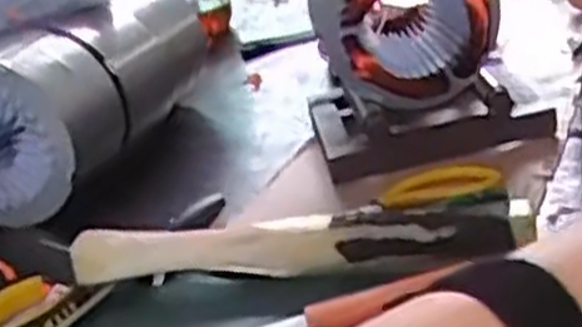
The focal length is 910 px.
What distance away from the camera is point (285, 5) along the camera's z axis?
57.56 inches

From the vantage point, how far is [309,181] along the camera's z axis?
830 millimetres

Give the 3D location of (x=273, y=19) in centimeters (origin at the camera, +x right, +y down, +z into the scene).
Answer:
(-2.7, -22.6, 143.9)

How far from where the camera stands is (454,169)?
0.762 meters

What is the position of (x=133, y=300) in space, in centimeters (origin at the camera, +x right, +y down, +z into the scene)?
(-11.3, 9.8, 67.7)

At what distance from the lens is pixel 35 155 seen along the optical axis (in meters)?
0.803

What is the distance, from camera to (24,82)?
775mm

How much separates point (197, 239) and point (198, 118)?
1.416 feet

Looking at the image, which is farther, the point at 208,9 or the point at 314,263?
the point at 208,9

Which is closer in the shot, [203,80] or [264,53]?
[203,80]

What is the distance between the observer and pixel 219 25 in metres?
1.335

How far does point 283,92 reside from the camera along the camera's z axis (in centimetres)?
111.1

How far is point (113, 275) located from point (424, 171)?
0.871 ft

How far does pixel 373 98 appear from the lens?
2.772ft

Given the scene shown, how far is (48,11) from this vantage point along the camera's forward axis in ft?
3.035

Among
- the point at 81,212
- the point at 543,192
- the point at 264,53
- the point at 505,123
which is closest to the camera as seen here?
the point at 543,192

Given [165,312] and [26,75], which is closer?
[165,312]

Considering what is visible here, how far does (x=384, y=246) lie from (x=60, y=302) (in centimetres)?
23.0

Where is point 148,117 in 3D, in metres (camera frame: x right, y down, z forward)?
(-0.144, -0.047, 0.948)

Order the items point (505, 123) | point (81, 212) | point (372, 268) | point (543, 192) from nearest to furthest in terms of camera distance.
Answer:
point (372, 268), point (543, 192), point (505, 123), point (81, 212)

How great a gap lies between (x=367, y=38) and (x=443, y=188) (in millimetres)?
169

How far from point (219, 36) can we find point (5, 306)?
2.414 ft

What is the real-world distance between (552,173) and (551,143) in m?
0.059
